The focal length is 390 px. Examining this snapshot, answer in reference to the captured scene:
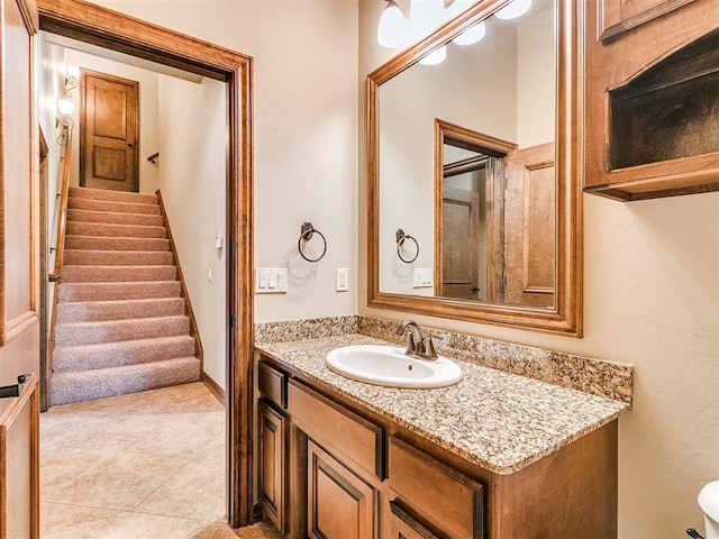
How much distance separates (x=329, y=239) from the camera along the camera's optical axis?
6.67ft

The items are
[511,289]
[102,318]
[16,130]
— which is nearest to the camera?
[16,130]

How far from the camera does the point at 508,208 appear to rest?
4.72 ft

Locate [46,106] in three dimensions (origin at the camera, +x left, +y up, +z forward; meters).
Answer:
(2.89, 1.51, 3.58)

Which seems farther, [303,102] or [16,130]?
[303,102]

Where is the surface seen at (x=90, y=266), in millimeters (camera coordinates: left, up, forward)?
(2940, 31, 4230)

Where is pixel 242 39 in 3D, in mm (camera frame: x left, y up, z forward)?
(536, 1048, 1767)

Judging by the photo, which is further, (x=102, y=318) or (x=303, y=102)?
(x=102, y=318)

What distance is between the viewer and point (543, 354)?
4.11 ft

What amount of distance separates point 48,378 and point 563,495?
3745 mm

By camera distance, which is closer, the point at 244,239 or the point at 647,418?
the point at 647,418

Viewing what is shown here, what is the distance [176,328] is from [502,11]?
3.95 metres

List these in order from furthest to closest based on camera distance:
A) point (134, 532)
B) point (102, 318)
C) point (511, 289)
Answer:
point (102, 318) > point (134, 532) > point (511, 289)

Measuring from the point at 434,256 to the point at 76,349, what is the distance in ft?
11.4

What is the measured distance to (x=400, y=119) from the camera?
6.29 ft

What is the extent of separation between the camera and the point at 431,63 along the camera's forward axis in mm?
1732

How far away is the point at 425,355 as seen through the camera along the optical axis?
1475 mm

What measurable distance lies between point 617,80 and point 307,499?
1.64 meters

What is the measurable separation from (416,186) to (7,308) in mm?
1540

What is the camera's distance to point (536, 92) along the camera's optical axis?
131 cm

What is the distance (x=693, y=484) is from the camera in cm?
96

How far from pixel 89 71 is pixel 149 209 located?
8.07 feet

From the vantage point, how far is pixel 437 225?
176 cm
